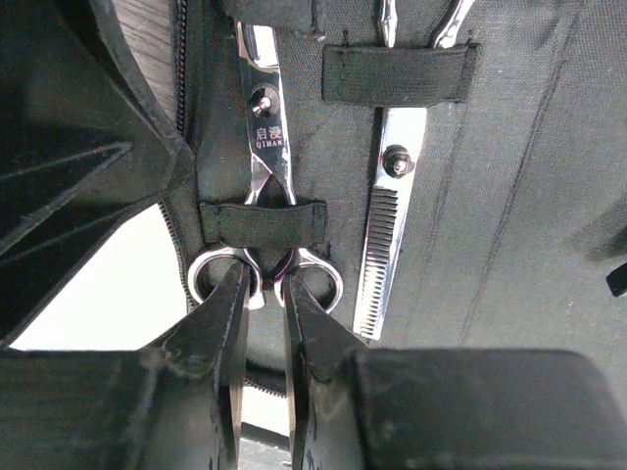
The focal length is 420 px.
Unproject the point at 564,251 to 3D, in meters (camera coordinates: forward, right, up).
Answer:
(0.151, 0.085, -0.006)

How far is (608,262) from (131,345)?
18.0 centimetres

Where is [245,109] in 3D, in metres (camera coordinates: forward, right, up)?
(0.123, -0.020, 0.037)

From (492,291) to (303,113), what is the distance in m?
0.096

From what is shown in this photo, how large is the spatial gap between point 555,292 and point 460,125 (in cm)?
7.5

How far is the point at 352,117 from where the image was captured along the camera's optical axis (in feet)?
0.418

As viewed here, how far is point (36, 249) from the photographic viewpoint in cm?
8.2

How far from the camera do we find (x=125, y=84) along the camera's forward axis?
74mm

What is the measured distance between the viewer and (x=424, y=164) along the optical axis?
136 mm

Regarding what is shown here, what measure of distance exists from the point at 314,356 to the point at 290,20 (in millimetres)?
86

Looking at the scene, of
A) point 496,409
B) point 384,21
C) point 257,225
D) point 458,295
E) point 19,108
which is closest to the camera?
point 496,409

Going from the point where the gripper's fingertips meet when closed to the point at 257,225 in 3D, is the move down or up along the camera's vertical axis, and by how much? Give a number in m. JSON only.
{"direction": "up", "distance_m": 0.020}

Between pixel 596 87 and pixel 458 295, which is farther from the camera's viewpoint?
pixel 458 295

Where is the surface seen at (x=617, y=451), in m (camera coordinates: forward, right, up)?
(0.032, 0.021, -0.015)

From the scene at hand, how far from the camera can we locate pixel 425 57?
0.120 meters

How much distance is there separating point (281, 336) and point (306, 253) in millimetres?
43

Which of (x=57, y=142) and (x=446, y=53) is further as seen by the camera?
(x=446, y=53)

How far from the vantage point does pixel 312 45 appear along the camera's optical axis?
0.116 metres

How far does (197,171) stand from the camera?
134 mm

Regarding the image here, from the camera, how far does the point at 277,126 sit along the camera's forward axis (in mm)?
126

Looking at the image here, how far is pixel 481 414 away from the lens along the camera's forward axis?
0.033 meters

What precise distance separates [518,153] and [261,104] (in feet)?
0.260

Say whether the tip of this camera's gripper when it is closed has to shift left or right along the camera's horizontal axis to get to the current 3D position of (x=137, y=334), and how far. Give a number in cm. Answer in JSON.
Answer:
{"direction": "left", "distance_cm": 5.7}

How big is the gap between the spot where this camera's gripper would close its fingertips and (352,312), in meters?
0.036

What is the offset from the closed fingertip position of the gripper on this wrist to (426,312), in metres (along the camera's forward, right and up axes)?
(0.017, 0.059, -0.012)

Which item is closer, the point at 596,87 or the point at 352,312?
the point at 596,87

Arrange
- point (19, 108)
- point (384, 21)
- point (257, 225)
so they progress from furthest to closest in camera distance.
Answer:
point (257, 225), point (384, 21), point (19, 108)
